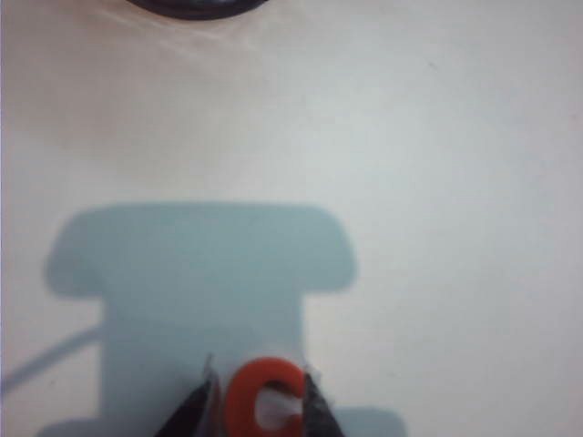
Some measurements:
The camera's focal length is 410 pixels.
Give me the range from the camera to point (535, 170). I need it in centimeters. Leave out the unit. 13.5
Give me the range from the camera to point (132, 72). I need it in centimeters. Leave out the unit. 12.5
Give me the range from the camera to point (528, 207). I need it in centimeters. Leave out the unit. 13.2
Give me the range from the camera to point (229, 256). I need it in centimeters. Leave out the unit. 11.7
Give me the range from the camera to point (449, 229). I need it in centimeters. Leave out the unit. 12.7
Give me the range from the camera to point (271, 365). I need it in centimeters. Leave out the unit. 11.1
